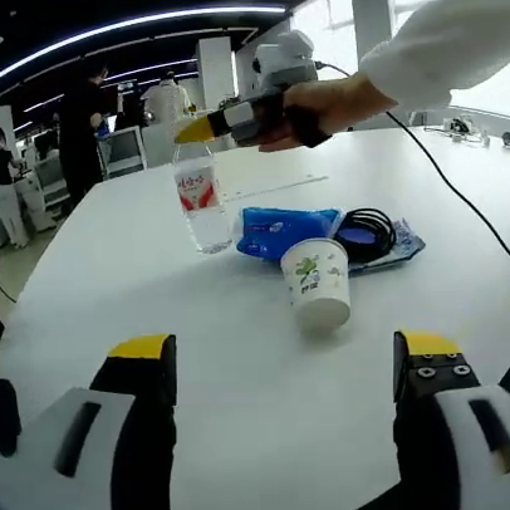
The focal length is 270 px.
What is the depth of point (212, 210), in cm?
32.0
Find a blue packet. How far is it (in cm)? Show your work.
Position in the image: (268, 231)
Endpoints: (239, 233), (332, 235)
Span in pixels = √((332 - 239)² + (235 - 233)²) = 93 px
Physical span ≈ 12.3 cm
Distance from the camera = focal length × physical span / span in pixels = 270 × 12.3 / 93 = 35.7 cm
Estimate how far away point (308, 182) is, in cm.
64.6
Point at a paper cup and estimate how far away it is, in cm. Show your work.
Position in the image: (315, 263)
Endpoints: (290, 293), (347, 277)
Span in pixels = √((347 - 290)² + (293 - 277)²) = 59 px
Physical span ≈ 5.7 cm
Distance from the camera = focal length × physical span / span in pixels = 270 × 5.7 / 59 = 26.1 cm
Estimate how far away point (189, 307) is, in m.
0.290
